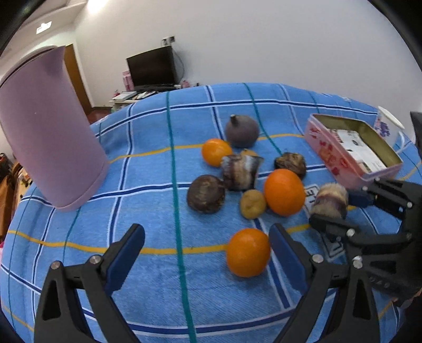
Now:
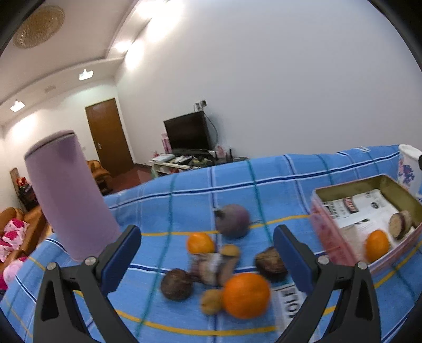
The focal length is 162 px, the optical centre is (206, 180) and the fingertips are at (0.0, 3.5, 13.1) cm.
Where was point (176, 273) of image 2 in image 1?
[206, 179]
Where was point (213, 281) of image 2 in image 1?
[249, 181]
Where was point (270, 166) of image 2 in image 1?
[266, 90]
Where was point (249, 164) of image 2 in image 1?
[245, 85]
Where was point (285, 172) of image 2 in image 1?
[280, 97]
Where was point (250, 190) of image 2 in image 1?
[250, 107]
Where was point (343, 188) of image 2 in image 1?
[333, 120]
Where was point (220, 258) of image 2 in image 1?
[252, 157]
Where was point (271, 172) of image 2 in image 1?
[267, 95]
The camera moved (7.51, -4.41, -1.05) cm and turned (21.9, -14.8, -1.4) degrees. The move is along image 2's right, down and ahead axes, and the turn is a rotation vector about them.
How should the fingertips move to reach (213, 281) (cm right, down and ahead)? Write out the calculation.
In image 1: (249, 181)
Lens distortion: large, but it mostly cancels out here
Without the rotation = (249, 181) rotated by (-21.9, 14.8, 1.4) degrees = (304, 253)
Disparity in x = 304 - 213 = 91 px
Pixels from centre = 304 - 206 = 98 px
Depth = (focal length * move right - pixels from centre * move ahead) / disparity = (162 * 7.51 - 98 * (-1.05)) / 91 = (1216.62 - (-102.9)) / 91 = 1319.52 / 91 = 14.5 cm
Right of the camera: about 0.7 cm
Down from the camera: about 10.5 cm
Offset = (right, down, depth) - fingertips = (0.7, 10.5, 14.5) - (0.0, 3.5, 13.1) = (0.7, 7.0, 1.4) cm
Between the fingers? no
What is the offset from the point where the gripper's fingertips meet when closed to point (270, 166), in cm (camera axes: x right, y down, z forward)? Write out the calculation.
In image 1: (266, 90)
Lens distortion: too large to triangulate
Depth: about 29.1 cm
Right of the camera: about 12.2 cm
Down from the camera: about -2.7 cm
Offset = (right, down, depth) - fingertips = (12.2, -2.7, 29.1) - (0.0, 3.5, 13.1) = (12.2, -6.2, 16.0) cm
Between the fingers? no
